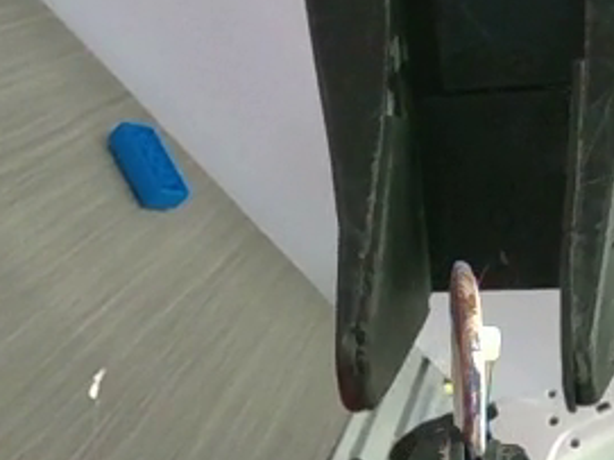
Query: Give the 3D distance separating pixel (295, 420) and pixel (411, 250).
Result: 516 millimetres
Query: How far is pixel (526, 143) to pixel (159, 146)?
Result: 570 millimetres
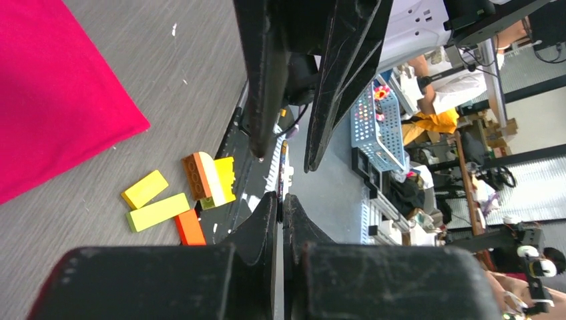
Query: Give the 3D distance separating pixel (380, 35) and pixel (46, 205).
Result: 333 millimetres
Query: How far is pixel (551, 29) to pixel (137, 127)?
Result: 1000 millimetres
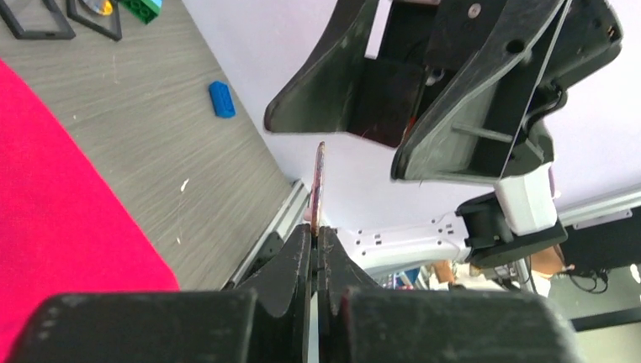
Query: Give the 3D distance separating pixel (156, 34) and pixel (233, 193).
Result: 298 millimetres
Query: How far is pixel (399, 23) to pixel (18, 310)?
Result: 382 millimetres
